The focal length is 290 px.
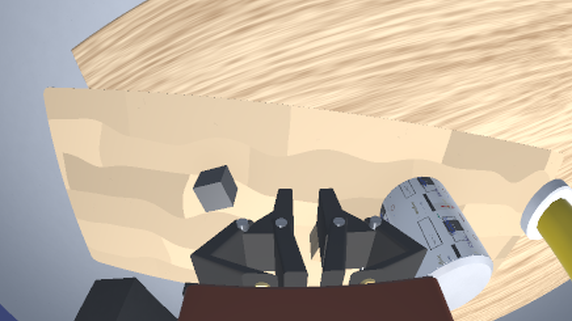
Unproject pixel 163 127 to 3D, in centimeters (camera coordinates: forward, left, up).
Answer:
(23.9, 10.7, 2.8)

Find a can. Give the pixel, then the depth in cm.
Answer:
(441,236), 19.0 cm

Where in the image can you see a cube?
[215, 189]

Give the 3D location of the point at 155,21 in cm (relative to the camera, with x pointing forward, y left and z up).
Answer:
(19.3, 10.1, 10.8)

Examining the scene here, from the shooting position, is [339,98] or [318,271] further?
[318,271]

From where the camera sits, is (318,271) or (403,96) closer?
(403,96)

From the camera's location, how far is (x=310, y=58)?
0.21 meters

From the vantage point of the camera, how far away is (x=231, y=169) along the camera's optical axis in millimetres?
259

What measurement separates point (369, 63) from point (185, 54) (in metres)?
0.14

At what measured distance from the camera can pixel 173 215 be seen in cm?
28.9

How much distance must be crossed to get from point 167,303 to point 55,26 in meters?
1.56

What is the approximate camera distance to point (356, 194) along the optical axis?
271 mm

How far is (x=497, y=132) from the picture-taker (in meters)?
0.24

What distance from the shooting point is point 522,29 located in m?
0.18

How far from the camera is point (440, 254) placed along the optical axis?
7.05 inches

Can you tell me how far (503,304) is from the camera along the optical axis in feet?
1.34

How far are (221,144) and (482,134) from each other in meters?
0.24

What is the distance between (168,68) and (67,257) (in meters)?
1.85
